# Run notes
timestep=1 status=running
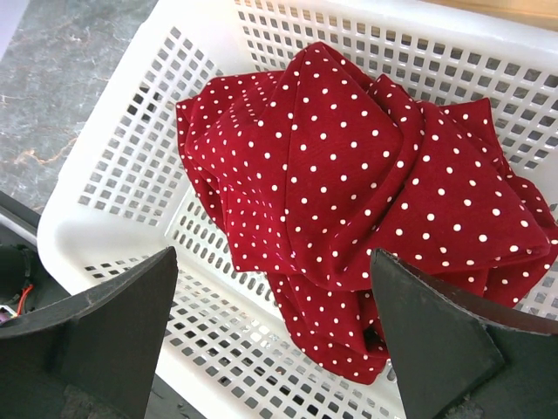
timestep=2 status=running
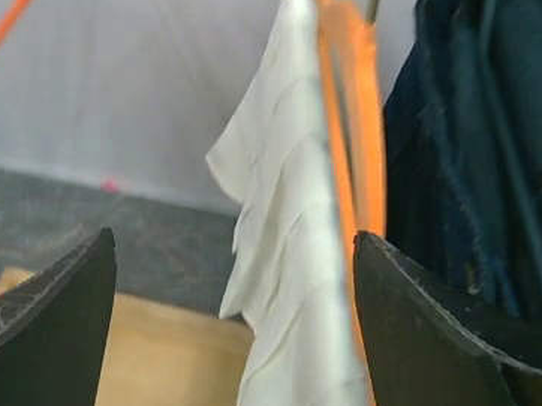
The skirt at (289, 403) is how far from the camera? 27.8 cm.
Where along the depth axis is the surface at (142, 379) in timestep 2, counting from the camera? 60.4 cm.
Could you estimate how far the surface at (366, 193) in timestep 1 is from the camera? 18.3 cm.
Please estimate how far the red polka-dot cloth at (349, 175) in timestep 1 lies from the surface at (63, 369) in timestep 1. 14.5 cm.
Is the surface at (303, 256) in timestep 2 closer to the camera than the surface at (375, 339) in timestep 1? No.
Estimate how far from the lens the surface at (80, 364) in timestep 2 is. 11.5 cm.
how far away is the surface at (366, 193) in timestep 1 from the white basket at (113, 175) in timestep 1 21.3 cm.
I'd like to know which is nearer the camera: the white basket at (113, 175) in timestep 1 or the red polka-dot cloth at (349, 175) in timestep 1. The red polka-dot cloth.
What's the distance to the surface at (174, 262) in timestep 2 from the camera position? 69.2 cm.
